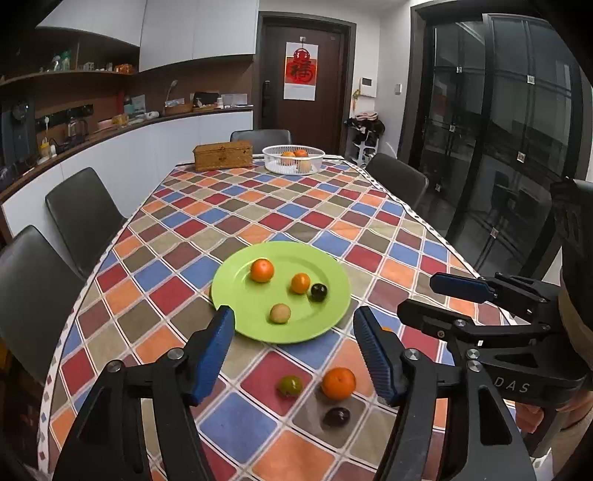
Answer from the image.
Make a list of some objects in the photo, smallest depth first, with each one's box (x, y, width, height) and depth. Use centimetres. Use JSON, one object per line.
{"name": "dark oval fruit", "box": [322, 407, 28, 20], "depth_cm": 19.3}
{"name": "green round fruit", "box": [276, 375, 27, 22], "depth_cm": 22.2}
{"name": "dark oval fruit", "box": [311, 283, 17, 19], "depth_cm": 33.8}
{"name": "green plate", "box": [211, 241, 140, 103], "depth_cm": 33.9}
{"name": "black chair", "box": [366, 153, 62, 56], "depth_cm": 72.8}
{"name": "white plastic basket", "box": [262, 145, 63, 30], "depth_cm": 82.6}
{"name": "brown woven box", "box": [193, 141, 59, 31], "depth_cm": 87.3}
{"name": "black chair", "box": [230, 130, 62, 24], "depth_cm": 118.6}

